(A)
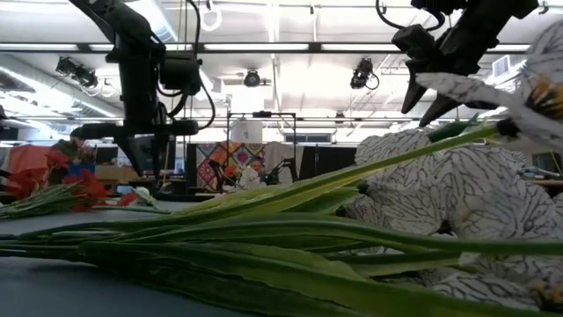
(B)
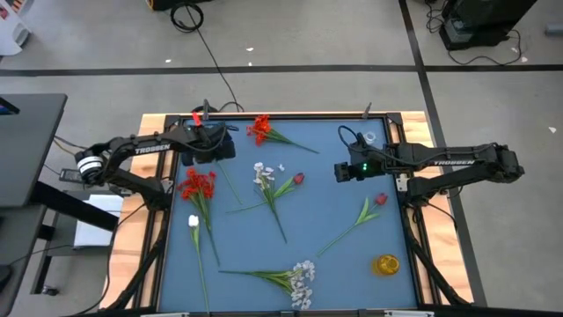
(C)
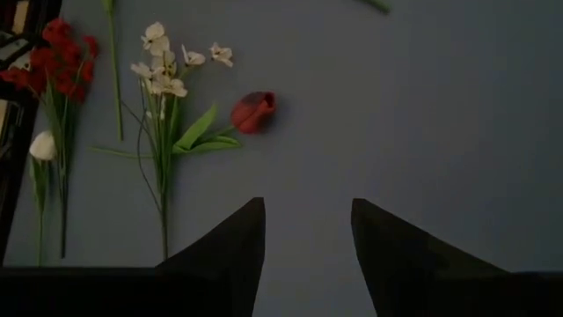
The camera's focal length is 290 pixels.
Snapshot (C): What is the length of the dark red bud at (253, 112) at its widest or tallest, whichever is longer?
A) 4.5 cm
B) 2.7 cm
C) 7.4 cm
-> A) 4.5 cm
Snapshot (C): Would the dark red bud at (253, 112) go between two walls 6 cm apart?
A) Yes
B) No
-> A) Yes
